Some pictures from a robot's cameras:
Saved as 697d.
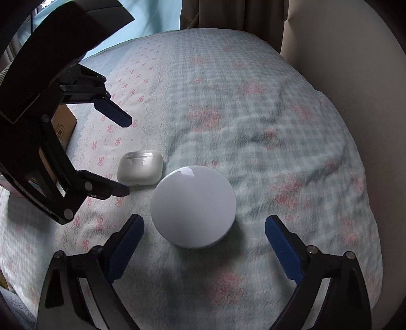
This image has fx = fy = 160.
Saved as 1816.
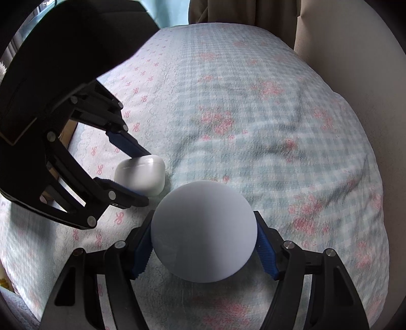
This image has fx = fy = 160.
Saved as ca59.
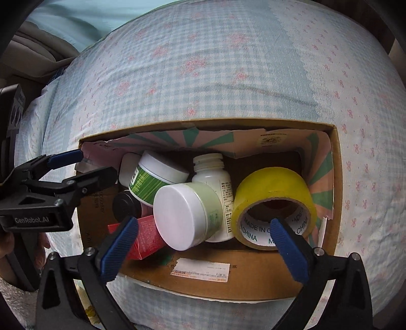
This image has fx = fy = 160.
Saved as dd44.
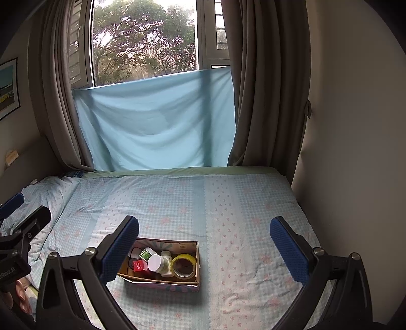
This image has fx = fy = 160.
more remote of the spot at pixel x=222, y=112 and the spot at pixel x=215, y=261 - the spot at pixel x=222, y=112
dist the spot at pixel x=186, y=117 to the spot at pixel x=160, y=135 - 238 millimetres
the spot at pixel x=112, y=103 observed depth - 935 millimetres
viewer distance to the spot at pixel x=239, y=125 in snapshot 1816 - 175 millimetres
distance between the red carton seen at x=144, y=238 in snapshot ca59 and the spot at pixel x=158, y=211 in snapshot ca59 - 36 millimetres
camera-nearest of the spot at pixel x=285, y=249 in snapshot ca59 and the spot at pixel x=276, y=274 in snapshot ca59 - the spot at pixel x=285, y=249 in snapshot ca59
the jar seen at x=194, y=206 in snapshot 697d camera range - 116 millimetres
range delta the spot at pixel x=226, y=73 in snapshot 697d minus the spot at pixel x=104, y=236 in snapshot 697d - 114 millimetres
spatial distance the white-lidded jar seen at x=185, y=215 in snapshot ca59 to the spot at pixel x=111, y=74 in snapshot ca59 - 406 millimetres
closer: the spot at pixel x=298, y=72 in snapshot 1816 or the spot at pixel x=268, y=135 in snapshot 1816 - the spot at pixel x=268, y=135 in snapshot 1816
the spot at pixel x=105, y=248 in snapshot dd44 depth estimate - 72 millimetres
